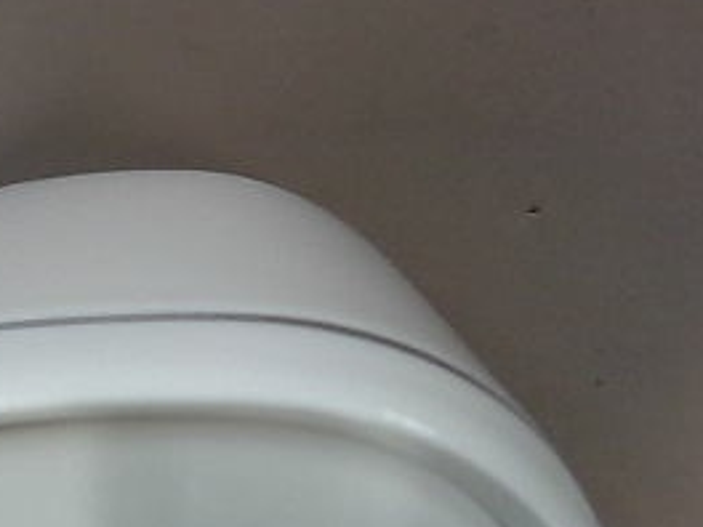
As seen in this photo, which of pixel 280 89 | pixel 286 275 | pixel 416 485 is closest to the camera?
pixel 416 485

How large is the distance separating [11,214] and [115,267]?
5.3 cm

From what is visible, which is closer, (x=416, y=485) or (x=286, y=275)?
(x=416, y=485)

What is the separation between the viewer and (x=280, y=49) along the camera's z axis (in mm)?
253

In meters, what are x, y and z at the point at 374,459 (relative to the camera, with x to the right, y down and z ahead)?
(0.003, 0.022, 0.139)

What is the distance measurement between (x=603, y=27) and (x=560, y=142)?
24 mm

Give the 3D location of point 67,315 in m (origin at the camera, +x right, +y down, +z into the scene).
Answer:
(-0.033, 0.006, 0.140)

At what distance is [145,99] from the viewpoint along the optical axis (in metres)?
0.251

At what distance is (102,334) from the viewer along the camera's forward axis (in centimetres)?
13.5

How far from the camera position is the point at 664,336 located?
280mm

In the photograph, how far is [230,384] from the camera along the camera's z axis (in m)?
0.133

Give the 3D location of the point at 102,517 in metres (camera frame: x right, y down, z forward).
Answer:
(-0.028, 0.029, 0.135)

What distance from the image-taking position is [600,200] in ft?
0.884

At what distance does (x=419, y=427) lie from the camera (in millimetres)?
138

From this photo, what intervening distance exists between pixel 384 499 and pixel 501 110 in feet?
0.451

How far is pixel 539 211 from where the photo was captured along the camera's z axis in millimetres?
268

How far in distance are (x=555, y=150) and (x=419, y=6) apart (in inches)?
1.65

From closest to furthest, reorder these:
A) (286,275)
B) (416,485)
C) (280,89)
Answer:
(416,485)
(286,275)
(280,89)

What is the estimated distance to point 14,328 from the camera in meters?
0.135

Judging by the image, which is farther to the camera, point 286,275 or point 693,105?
point 693,105

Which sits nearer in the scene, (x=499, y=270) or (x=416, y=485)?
(x=416, y=485)

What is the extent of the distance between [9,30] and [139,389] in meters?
0.136

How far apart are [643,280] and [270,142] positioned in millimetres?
88
